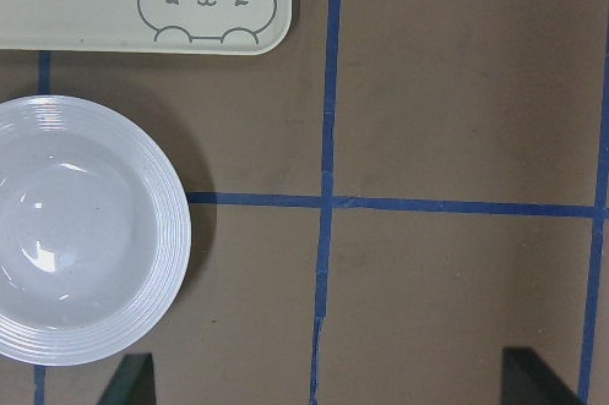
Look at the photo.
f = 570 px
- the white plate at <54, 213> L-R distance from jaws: left by 21 centimetres
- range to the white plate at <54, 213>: 49 centimetres
